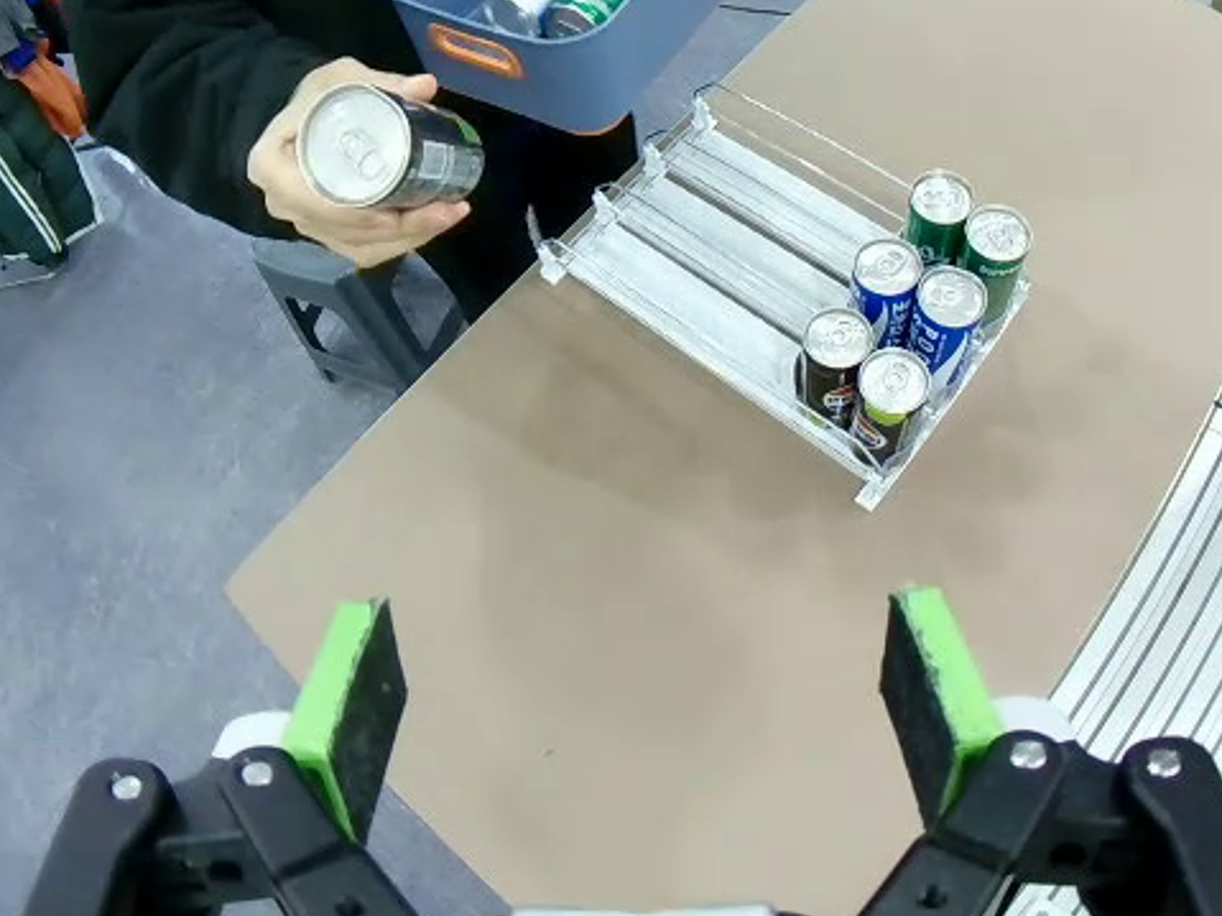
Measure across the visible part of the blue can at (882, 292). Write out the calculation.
Real size: about 4.5 cm
Edges: (852, 286), (912, 298)
Size in pixels = sqrt((912 - 852)^2 + (298 - 286)^2) = 61 px
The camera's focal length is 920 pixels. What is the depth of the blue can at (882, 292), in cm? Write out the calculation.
Depth = focal length * real size / size in pixels = 920 * 4.5 / 61 = 67.9 cm
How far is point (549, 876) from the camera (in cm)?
60.6
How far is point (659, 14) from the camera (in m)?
0.61
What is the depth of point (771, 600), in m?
0.69
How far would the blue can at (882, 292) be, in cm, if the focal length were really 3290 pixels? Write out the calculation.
Depth = focal length * real size / size in pixels = 3290 * 4.5 / 61 = 242.7 cm
